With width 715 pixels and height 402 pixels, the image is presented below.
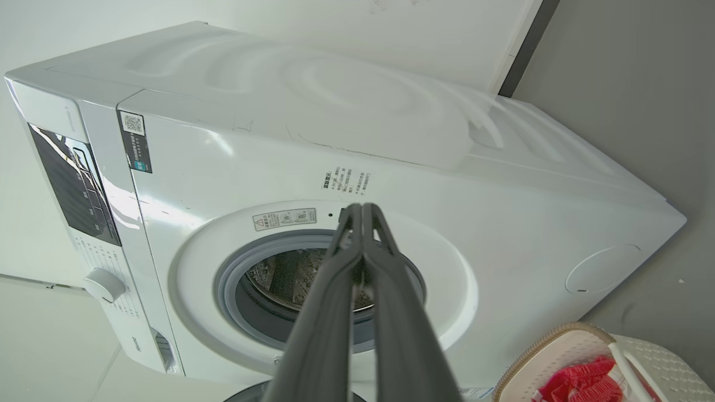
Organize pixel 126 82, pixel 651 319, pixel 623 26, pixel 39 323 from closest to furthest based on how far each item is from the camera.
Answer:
pixel 126 82
pixel 651 319
pixel 623 26
pixel 39 323

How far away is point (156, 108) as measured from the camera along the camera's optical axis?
277 millimetres

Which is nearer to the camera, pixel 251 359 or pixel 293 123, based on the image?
pixel 293 123

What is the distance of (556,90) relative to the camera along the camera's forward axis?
27.16 inches

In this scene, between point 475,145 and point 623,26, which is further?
point 623,26

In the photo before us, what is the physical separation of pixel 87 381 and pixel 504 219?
1338mm

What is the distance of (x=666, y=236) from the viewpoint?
38.9cm

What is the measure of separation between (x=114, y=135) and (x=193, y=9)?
64.1 centimetres

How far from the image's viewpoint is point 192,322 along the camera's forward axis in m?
0.503

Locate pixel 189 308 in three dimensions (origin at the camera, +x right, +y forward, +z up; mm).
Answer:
(-279, 482, -178)

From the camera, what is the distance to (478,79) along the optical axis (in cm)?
84.0

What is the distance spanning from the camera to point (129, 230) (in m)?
0.360

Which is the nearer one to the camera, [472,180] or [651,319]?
[472,180]

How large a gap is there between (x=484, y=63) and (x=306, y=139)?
74.1 centimetres

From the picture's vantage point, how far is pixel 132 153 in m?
0.294

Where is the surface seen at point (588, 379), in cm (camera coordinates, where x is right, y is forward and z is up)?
(34.6, 41.9, -26.8)

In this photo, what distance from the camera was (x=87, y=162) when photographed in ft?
0.996

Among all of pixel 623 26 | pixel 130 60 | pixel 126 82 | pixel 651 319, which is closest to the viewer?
pixel 126 82

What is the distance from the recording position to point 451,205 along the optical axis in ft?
1.108

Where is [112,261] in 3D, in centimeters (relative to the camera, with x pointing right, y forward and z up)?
(-34.4, 40.1, -8.4)

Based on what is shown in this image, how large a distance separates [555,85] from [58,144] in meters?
0.924

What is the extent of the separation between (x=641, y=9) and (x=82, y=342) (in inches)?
71.37

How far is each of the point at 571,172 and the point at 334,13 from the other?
2.186 feet
